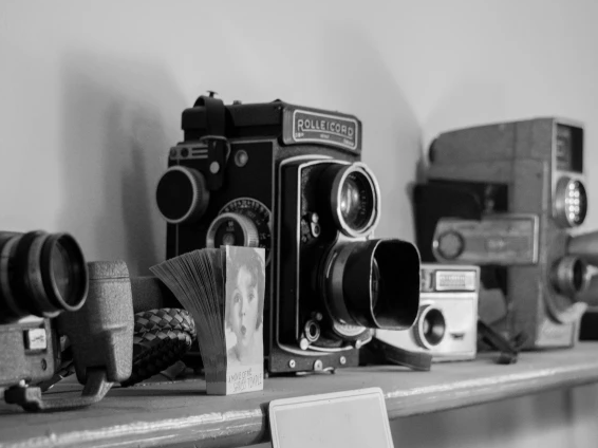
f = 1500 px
Operator: camera to the camera taking lens at (22, 276) distance pls
[cm] Number only.
Robot: 59.9
Operator: Does the rolleicord camera at (294, 224) lie beyond 140 centimeters of the camera?
Robot: No
Operator: Along the viewing direction, how far away is pixel (92, 106) (cm)? Number only.
Robot: 85.1
Operator: what is distance of pixel (215, 180) to the camera
[cm] Number only.
Robot: 82.2
Operator: what depth is pixel (2, 55) at
[cm] Number only.
Robot: 79.6
